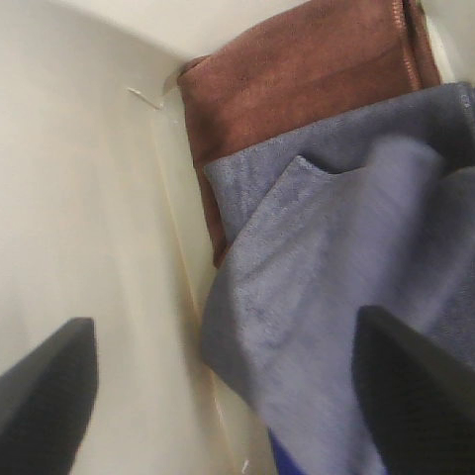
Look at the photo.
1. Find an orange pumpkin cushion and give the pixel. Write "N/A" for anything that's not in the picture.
N/A
